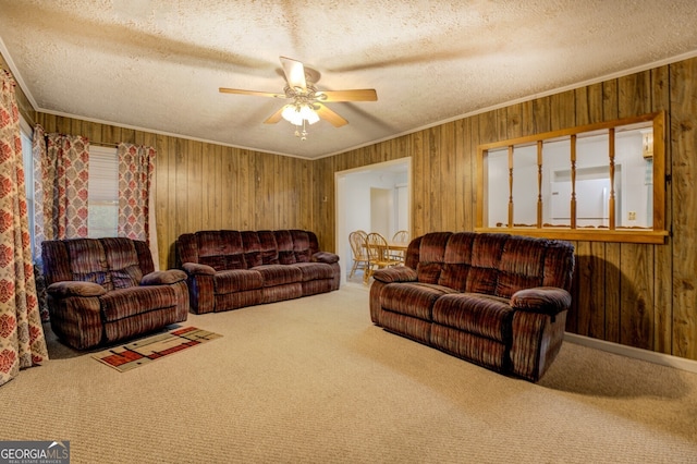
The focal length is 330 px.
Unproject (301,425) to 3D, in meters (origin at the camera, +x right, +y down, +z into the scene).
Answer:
(-0.26, 1.05, 1.76)

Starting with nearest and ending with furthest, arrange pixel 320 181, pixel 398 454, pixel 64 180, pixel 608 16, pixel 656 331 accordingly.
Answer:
pixel 398 454
pixel 608 16
pixel 656 331
pixel 64 180
pixel 320 181

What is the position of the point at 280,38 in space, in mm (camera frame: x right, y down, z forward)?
(-474, -1347, 2271)

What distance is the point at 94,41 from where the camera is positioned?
92.3 inches

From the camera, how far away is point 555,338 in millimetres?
2463

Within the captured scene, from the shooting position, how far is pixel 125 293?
2982 mm

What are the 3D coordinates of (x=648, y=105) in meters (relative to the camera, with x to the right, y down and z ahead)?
(2.48, -1.05, 2.69)

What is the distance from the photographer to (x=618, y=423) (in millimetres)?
1803

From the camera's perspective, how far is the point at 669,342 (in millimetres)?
2604

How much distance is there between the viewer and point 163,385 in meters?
2.20

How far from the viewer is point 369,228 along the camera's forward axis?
805 cm

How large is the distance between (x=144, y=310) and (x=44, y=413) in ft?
4.04

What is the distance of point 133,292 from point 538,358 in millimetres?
3410

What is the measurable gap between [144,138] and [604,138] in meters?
6.80

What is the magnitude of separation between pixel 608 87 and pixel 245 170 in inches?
187

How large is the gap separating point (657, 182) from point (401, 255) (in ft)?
15.0

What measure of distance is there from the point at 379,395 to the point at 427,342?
3.16 feet

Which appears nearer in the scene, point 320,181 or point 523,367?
point 523,367

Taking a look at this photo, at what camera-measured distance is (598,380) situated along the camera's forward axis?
2.31 m

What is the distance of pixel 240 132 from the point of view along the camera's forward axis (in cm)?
458

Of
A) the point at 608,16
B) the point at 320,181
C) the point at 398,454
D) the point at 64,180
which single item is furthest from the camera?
the point at 320,181

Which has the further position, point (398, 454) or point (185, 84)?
point (185, 84)

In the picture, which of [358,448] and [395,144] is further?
[395,144]
